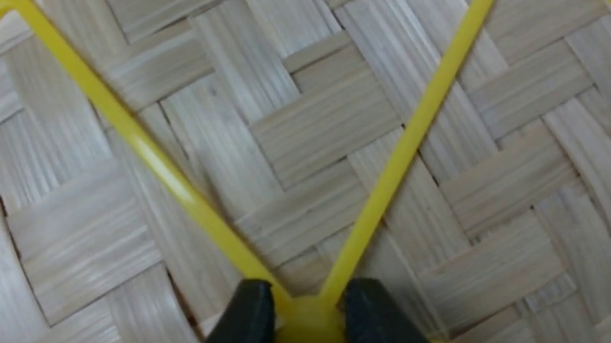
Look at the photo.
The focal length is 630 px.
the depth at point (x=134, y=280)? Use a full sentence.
Relative to the camera, point (x=134, y=280) sits at a depth of 113 mm.
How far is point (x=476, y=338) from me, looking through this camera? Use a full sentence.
By my estimate, point (x=476, y=338) is 108 mm from the camera.
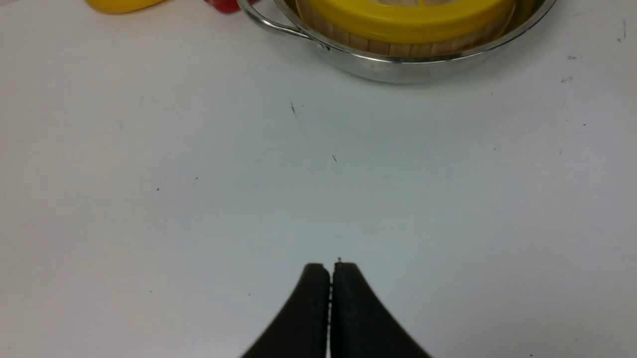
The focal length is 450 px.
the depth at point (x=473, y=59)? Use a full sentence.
Relative to the camera, point (x=473, y=59) sits at a depth of 371 mm.
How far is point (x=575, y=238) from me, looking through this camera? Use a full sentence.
By my estimate, point (x=575, y=238) is 362 mm from the camera.
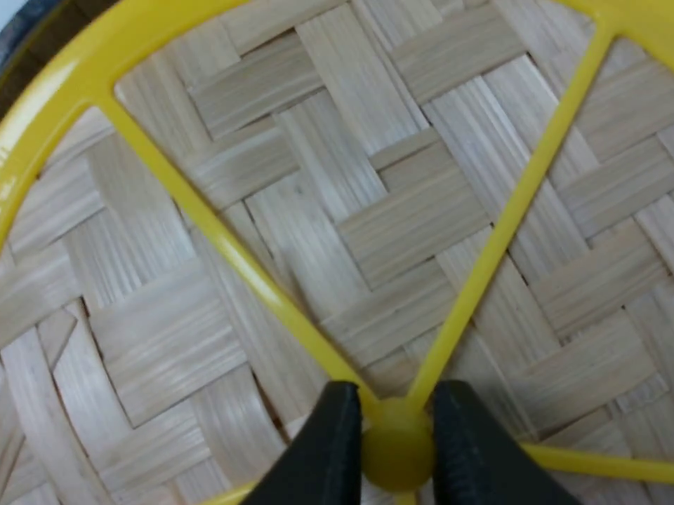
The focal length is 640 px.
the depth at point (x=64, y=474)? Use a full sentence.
Relative to the camera, point (x=64, y=474) sits at a depth of 135 mm.
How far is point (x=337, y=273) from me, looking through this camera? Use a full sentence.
By my estimate, point (x=337, y=273) is 136 mm from the camera.
